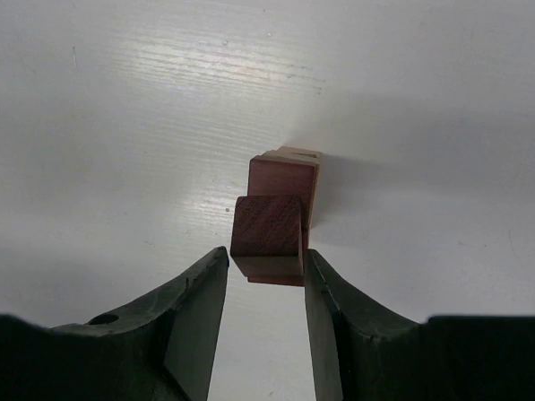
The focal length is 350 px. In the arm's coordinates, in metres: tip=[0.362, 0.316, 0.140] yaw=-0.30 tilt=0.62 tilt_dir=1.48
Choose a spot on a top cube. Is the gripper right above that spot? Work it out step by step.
Top cube: pixel (268, 235)
Where the gripper would land: (264, 257)
Offset right in the image ≈ 0.001 m
Offset up in the image ≈ 0.009 m
Image right, in the arm's axes = (cos(yaw), sin(yaw)) = (cos(-0.30), sin(-0.30)) = (0.955, -0.296)
Image up, in the arm's axes = (-sin(yaw), cos(yaw)) = (0.296, 0.955)
Move = offset right × image right + offset up × image up = 0.001 × (0.955, -0.296) + 0.009 × (0.296, 0.955) = (0.004, 0.008) m
New position = tip + move = (0.362, 0.316) + (0.004, 0.008) = (0.366, 0.324) m
Distance to move = √(0.004² + 0.008²) = 0.009 m
Lined up (within 0.02 m)? 0.009 < 0.02, so yes
